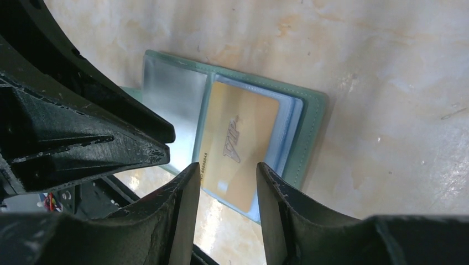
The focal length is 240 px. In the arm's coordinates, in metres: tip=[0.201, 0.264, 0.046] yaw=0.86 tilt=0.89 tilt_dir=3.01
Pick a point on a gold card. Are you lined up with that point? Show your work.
Gold card: at (238, 143)
Where the gripper would land, going straight down: (247, 158)
Gap right in the picture ≈ -0.008 m
Gap up in the picture ≈ 0.011 m
Picture right, in the arm's axes = (cos(yaw), sin(yaw)) = (cos(0.86), sin(0.86)) = (0.652, 0.758)
Picture up, in the arm's axes = (-sin(yaw), cos(yaw)) = (-0.758, 0.652)
Move = gap right * picture right + gap up * picture up = -0.008 * (0.652, 0.758) + 0.011 * (-0.758, 0.652) = (-0.014, 0.001) m
Goal = tip + move = (0.201, 0.264) + (-0.014, 0.001) = (0.187, 0.265) m
Distance to move = sqrt((-0.014)^2 + 0.001^2) = 0.014 m
Lined up (within 0.02 m)? 0.014 < 0.02, so yes
